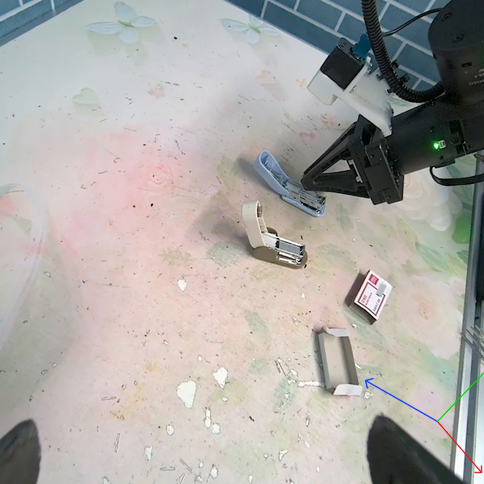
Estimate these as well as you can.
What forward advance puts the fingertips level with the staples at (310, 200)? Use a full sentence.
In the pointing direction, the distance still to close between the jaws and the staples at (310, 200) is 13.1 inches.

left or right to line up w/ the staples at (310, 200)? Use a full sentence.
From the hand's current position, the staples at (310, 200) is to the right.

